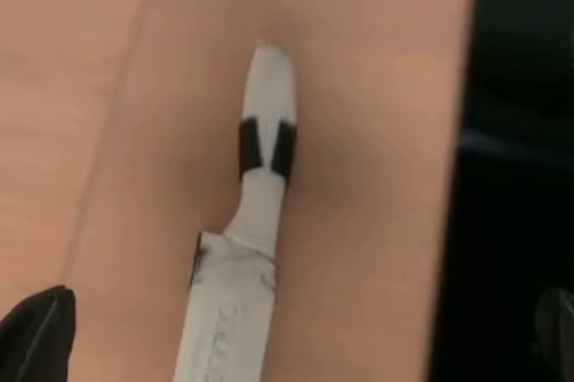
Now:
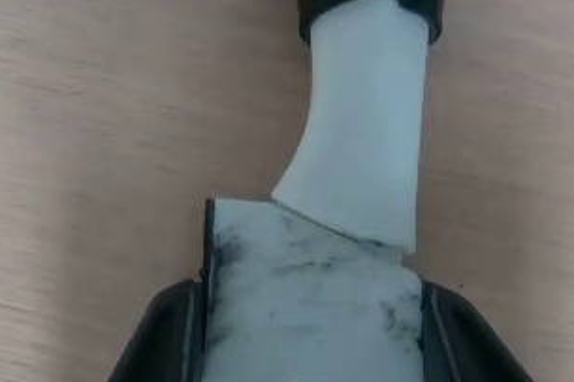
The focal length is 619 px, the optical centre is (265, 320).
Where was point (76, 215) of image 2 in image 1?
[152, 247]
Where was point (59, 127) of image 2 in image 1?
[146, 213]
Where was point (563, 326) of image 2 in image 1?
[359, 292]
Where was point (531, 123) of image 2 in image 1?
[343, 211]
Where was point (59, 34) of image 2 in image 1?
[147, 178]
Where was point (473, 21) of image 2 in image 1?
[317, 172]
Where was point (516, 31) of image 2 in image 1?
[336, 175]
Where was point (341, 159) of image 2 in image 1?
[259, 222]
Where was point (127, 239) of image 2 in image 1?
[173, 257]
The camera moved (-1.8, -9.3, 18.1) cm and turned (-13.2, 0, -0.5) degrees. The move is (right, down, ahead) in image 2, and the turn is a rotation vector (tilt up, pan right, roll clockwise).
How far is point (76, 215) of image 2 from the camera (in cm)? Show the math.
Same point in image 1: (152, 247)
Lens distortion: small
With the camera's turn undone = (152, 247) rotated by (13.2, 0, 0.5) degrees = (147, 95)
Shift in y = 95 − 215 = -120 px
Pixels from centre = 95 − 320 = -225 px
Depth = (focal length × move down − pixels from centre × move ahead) ÷ shift = (619 × (-9.3) − (-225) × 18.1) ÷ (-120) = (-5756.7 − (-4072.5)) ÷ (-120) = -1684.2 ÷ (-120) = 14.0 cm
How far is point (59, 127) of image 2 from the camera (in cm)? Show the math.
Same point in image 1: (146, 213)
Lens distortion: small
With the camera's turn undone = (146, 213) rotated by (13.2, 0, 0.5) degrees = (139, 56)
Shift in x = 139 − 59 = 80 px
Pixels from centre = 139 − 265 = -126 px
Depth = (focal length × move right − pixels from centre × move ahead) ÷ shift = (619 × (-1.8) − (-126) × 18.1) ÷ 80 = (-1114.2 − (-2280.6)) ÷ 80 = 1166.4 ÷ 80 = 14.6 cm
